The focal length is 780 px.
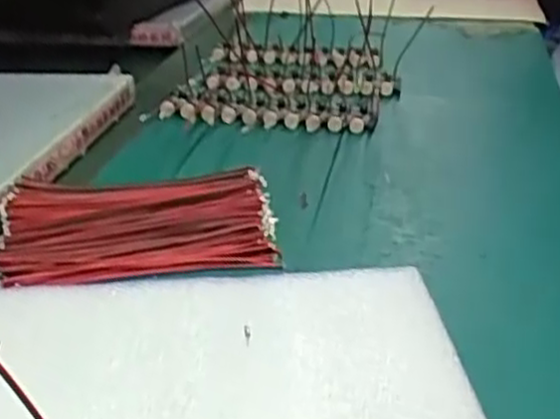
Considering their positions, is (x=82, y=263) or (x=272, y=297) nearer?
(x=272, y=297)

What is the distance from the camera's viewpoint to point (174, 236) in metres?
0.404

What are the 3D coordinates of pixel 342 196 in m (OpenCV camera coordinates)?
(0.038, -0.008, 0.468)

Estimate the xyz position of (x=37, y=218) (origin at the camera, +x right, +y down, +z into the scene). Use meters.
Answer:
(-0.126, 0.005, 0.409)

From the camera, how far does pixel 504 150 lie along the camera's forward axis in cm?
52.0

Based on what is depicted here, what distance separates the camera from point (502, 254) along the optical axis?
15.66 inches

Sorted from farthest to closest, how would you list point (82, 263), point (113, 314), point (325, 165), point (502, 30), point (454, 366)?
point (502, 30) → point (325, 165) → point (82, 263) → point (113, 314) → point (454, 366)

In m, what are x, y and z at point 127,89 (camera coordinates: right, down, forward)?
(-0.116, -0.092, 0.601)

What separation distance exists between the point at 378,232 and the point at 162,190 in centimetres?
12.1

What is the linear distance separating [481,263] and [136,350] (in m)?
0.181

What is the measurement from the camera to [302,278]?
0.359m

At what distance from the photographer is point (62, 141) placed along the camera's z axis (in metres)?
0.501

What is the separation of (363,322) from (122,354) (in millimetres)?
99

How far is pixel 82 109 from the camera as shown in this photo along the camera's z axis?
563 millimetres

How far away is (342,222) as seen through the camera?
439 mm

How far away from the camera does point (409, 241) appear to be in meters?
0.413

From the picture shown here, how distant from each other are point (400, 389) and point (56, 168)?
0.957 feet

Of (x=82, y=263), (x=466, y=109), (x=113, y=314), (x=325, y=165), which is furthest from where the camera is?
(x=466, y=109)

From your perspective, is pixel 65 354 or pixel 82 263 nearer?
pixel 65 354

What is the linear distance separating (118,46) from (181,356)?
1.815 feet

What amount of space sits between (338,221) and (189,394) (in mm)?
174

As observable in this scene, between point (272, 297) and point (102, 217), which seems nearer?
point (272, 297)

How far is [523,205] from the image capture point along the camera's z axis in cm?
44.1
